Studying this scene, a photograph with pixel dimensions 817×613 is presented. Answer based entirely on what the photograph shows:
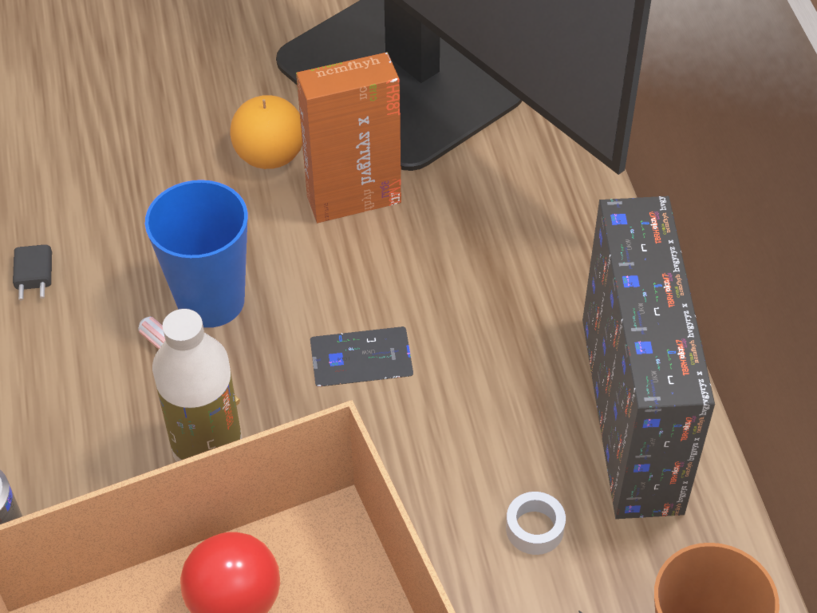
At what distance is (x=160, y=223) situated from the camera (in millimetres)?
1328

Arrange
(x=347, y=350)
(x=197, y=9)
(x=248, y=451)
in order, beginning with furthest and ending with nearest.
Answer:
(x=197, y=9), (x=347, y=350), (x=248, y=451)

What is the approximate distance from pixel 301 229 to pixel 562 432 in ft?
1.060

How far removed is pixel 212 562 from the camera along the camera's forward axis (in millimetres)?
1145

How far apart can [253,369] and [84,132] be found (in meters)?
0.341

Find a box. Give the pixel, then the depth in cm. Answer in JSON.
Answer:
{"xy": [351, 136], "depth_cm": 136.8}

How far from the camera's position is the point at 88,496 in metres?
1.131

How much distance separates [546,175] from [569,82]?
6.80 inches

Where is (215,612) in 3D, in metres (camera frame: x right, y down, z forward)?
(-0.144, 0.228, 1.144)

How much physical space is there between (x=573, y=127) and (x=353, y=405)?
0.349 meters

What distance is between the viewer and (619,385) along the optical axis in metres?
1.196

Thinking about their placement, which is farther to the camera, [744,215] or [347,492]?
[744,215]

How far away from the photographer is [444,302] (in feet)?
4.555

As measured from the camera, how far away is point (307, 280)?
1.405 meters

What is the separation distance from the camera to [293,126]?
1.450m

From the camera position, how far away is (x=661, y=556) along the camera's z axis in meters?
1.232

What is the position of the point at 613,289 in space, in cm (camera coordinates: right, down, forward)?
(16.0, -1.3, 119.8)

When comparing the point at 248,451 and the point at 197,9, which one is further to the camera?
the point at 197,9
